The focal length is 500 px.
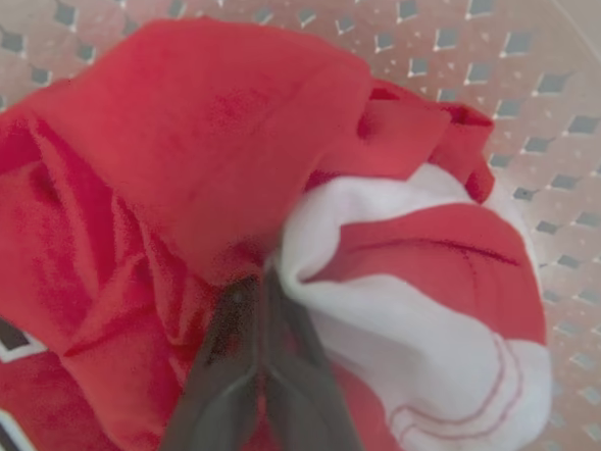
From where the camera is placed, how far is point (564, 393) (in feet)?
0.64

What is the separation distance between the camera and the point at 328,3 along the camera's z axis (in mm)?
144

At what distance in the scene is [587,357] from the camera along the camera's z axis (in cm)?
18.1

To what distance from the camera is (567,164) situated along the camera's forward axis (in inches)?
5.97

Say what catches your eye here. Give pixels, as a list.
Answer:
- clothes [194, 142]

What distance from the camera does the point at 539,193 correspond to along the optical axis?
0.17m
